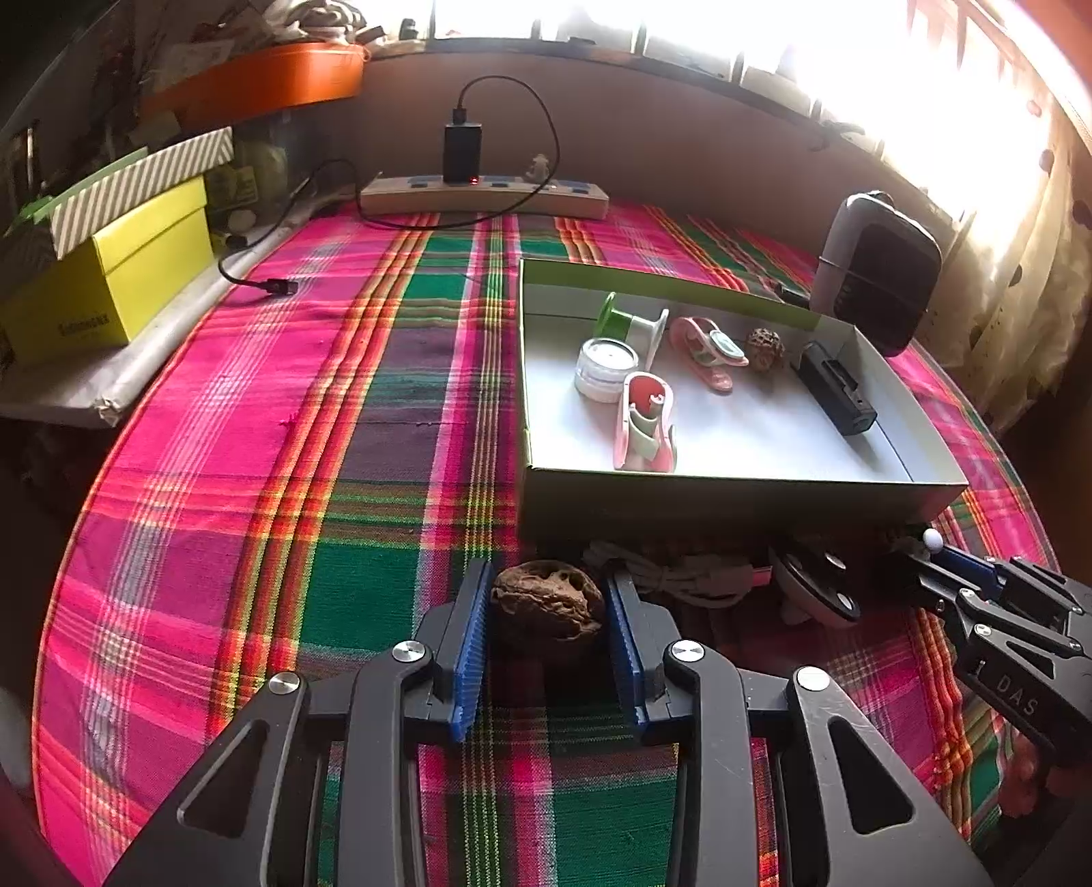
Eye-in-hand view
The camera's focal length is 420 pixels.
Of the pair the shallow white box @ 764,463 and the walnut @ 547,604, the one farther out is the shallow white box.
